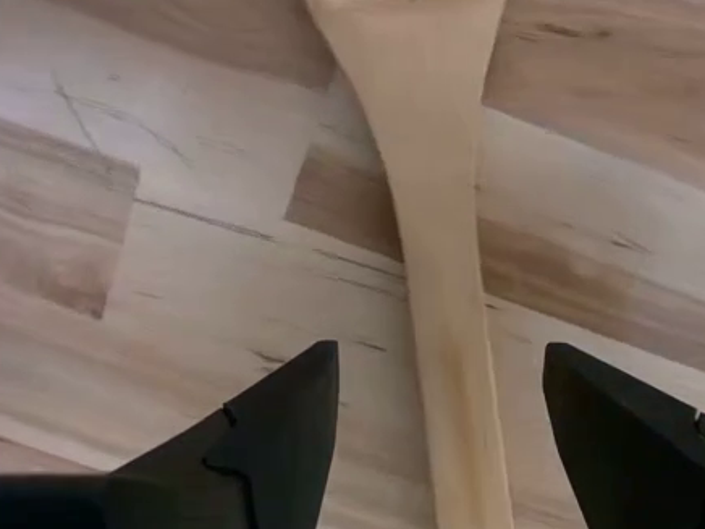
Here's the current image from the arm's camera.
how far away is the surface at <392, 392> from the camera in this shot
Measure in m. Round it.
0.15 meters
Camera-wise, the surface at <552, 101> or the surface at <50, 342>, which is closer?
the surface at <552, 101>
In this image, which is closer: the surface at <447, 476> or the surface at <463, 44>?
the surface at <463, 44>
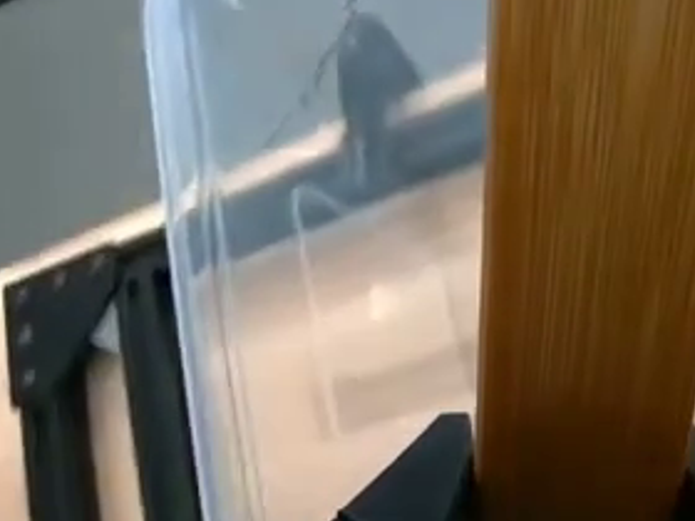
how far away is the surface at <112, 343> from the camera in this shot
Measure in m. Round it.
0.37 meters
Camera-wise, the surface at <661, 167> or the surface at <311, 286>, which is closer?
the surface at <661, 167>
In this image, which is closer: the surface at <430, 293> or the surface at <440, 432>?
the surface at <440, 432>
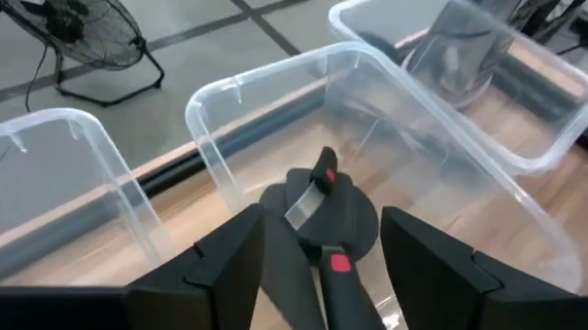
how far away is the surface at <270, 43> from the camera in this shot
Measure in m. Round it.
1.89 meters
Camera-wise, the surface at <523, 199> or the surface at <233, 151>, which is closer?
the surface at <523, 199>
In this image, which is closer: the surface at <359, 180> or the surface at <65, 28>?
the surface at <359, 180>
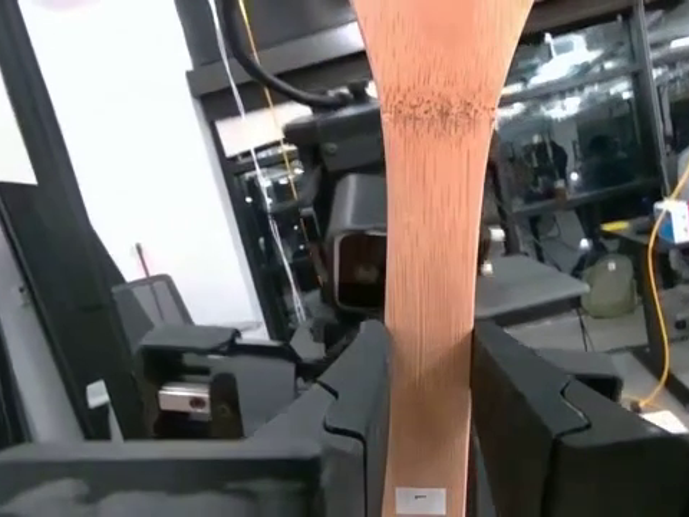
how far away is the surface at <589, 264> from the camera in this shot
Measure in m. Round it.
3.49 meters
